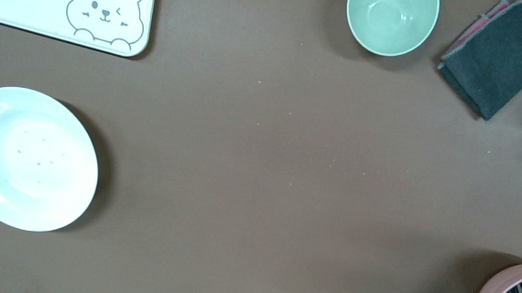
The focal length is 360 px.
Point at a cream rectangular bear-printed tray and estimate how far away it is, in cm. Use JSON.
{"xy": [103, 11], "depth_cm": 51.9}
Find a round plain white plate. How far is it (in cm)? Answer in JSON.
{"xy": [48, 153], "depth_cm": 57.1}
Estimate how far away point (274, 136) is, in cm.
55.8
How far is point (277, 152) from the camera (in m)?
0.564
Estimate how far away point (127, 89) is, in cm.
54.7
